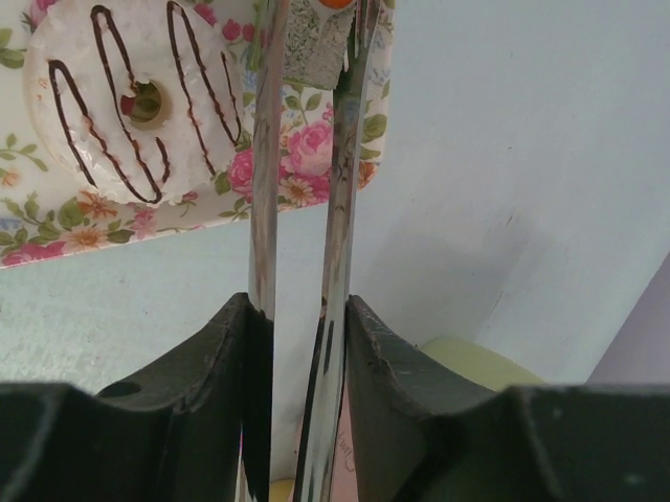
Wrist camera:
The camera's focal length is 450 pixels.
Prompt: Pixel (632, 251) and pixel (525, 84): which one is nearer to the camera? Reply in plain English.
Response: In this photo, of pixel (632, 251) and pixel (525, 84), the one closer to the camera is pixel (525, 84).

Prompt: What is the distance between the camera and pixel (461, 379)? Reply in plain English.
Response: Pixel (461, 379) is at a depth of 8.6 cm.

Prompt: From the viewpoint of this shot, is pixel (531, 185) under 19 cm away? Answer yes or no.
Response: no

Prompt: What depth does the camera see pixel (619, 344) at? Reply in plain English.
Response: Pixel (619, 344) is at a depth of 54.4 cm.

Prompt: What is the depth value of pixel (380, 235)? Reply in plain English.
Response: The camera is separated from pixel (380, 235) by 25.8 cm.

